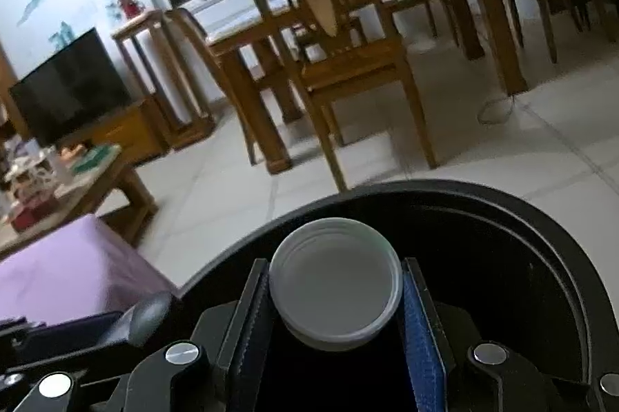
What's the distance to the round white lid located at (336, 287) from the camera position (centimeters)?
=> 11.5 centimeters.
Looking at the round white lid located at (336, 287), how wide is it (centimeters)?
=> 3.7 centimeters.
